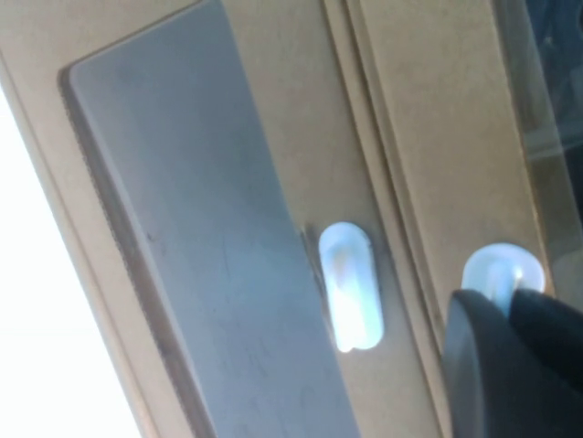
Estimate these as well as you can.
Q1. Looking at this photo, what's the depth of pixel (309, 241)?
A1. The camera is 16.5 centimetres from pixel (309, 241).

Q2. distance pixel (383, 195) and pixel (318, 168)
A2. The distance is about 2.0 centimetres.

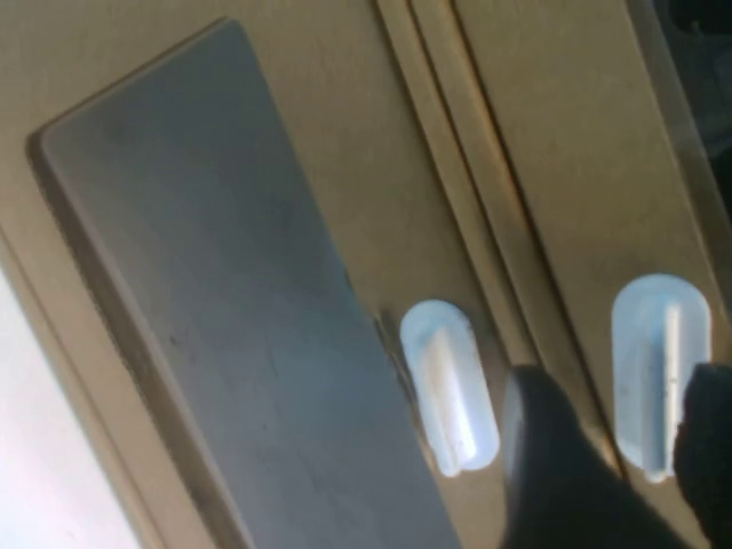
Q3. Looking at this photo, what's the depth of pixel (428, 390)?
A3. The camera is 14.8 centimetres from pixel (428, 390).

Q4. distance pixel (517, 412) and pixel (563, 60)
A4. The distance is about 6.3 centimetres.

